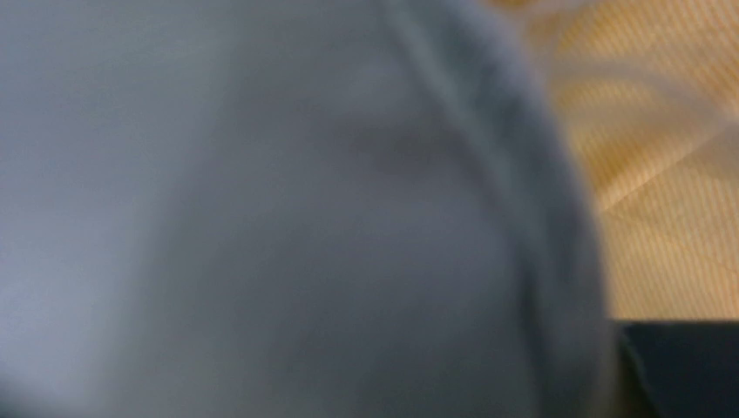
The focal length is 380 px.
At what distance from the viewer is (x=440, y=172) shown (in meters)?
0.164

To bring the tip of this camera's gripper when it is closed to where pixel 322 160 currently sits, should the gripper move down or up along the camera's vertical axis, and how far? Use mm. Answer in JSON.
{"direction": "up", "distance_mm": 42}

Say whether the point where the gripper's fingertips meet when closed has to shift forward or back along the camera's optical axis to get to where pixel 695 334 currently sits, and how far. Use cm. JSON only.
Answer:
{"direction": "back", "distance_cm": 11.7}

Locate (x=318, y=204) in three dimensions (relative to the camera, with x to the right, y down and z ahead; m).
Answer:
(-0.023, -0.004, 0.162)

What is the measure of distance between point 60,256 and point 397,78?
0.169m

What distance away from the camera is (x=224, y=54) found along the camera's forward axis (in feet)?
0.571

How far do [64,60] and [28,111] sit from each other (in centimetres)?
2.9

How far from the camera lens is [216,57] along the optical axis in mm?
174

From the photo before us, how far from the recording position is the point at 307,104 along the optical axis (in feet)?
0.563

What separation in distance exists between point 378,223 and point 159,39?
0.447 ft

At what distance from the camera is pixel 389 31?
17.2 centimetres

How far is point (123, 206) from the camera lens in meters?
0.166

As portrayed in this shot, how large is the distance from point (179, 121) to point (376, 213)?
100 mm

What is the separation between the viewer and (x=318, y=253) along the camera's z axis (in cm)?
15.6

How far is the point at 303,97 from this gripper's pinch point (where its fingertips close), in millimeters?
81

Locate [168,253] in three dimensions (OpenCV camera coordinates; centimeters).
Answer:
(-8.8, 1.7, 16.1)

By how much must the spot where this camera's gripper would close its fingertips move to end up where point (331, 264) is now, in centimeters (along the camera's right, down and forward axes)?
(-1.6, 0.2, 0.5)

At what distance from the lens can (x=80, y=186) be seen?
16.8 centimetres

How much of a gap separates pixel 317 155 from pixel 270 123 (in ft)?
0.088

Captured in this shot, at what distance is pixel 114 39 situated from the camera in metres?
0.177

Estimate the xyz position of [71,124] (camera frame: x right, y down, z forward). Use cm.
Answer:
(-14.0, -4.1, 17.3)

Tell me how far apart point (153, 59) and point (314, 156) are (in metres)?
0.091
